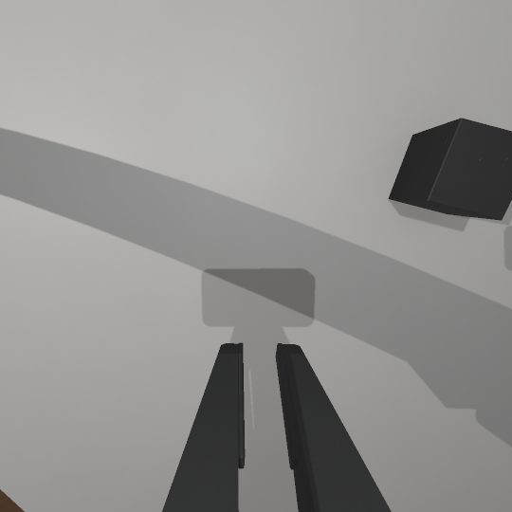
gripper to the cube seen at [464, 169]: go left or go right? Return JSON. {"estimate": "right"}
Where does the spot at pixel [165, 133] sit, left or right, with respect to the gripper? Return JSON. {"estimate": "left"}
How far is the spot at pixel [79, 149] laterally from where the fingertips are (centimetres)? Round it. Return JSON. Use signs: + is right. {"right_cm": -14}
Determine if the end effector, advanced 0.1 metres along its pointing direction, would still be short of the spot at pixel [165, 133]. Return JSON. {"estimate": true}
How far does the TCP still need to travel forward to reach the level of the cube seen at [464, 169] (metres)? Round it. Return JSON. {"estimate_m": 0.09}
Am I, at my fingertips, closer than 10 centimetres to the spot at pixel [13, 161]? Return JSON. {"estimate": false}
